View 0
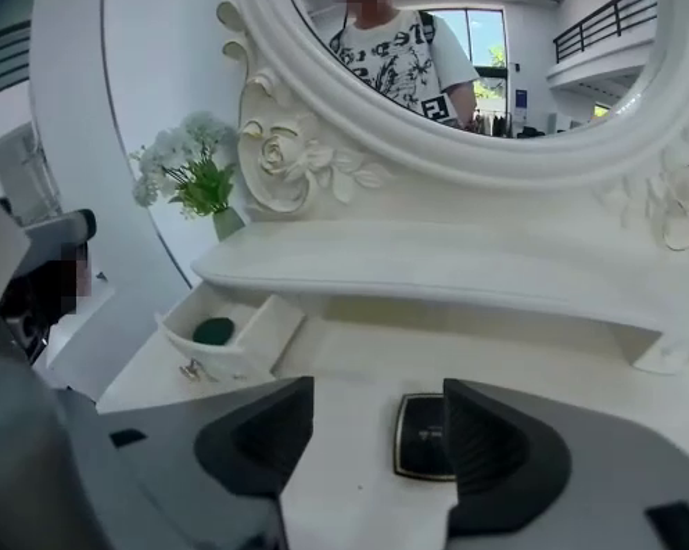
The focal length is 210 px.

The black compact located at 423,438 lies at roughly 0.120 m from the camera.
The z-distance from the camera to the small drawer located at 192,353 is 0.173 m.
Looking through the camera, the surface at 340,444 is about 0.144 m away.
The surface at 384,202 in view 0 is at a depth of 0.233 m.
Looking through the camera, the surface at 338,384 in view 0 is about 0.188 m away.
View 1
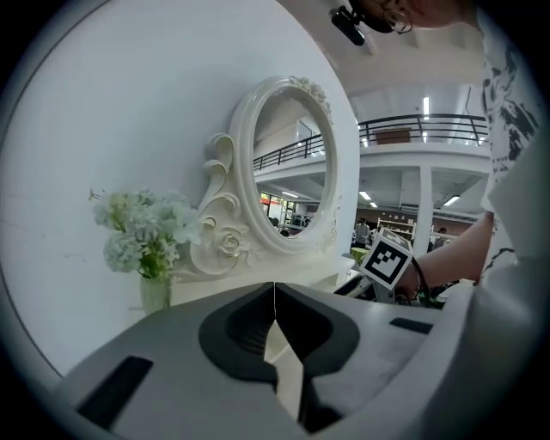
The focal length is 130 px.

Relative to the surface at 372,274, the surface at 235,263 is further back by 0.130 m.
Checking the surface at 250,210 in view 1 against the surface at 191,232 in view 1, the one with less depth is the surface at 191,232 in view 1.
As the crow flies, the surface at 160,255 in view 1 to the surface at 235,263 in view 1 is 0.186 m.
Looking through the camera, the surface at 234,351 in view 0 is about 0.149 m away.
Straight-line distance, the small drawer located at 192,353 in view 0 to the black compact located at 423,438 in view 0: 0.212 m.
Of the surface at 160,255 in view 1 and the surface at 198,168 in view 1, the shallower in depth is the surface at 160,255 in view 1.
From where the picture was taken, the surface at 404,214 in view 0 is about 0.231 m away.
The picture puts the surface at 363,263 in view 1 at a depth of 0.183 m.
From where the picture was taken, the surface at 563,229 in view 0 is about 0.151 m away.
